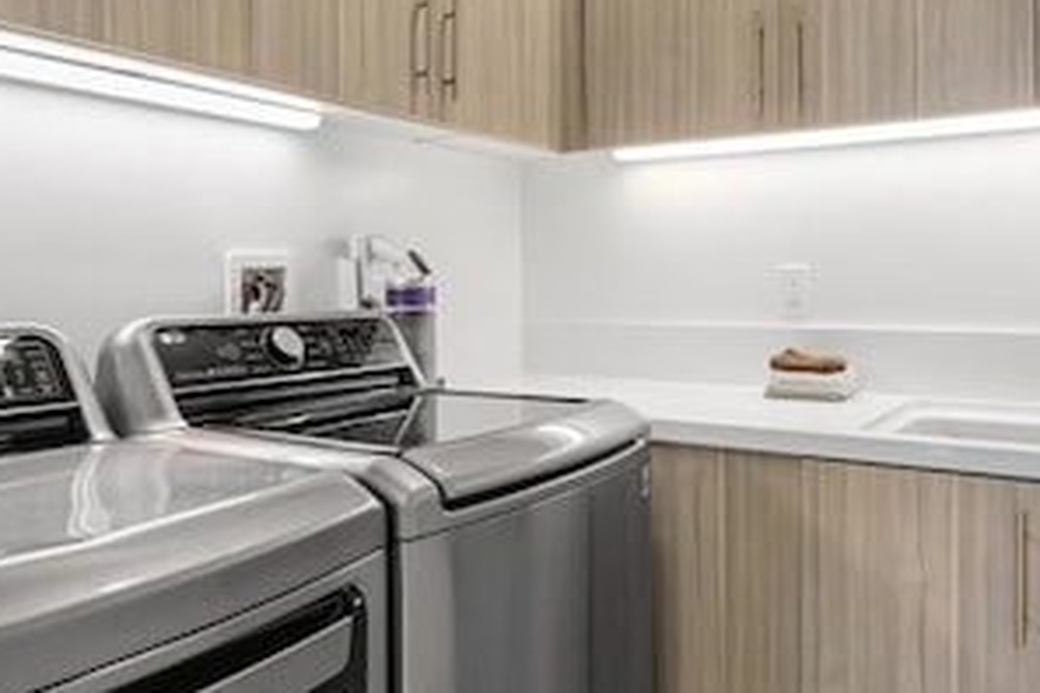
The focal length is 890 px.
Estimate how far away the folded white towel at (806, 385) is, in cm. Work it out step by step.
Endpoints: (765, 385), (857, 385)
True size: about 20.3 cm
Size in the image = 857 - 765 = 92 px
Depth = focal length * true size / size in the image = 890 * 20.3 / 92 = 196.4 cm
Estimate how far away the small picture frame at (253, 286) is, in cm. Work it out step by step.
Endpoints: (224, 281), (292, 281)
True size: about 13.4 cm
Size in the image = 292 - 224 = 68 px
Depth = focal length * true size / size in the image = 890 * 13.4 / 68 = 175.4 cm
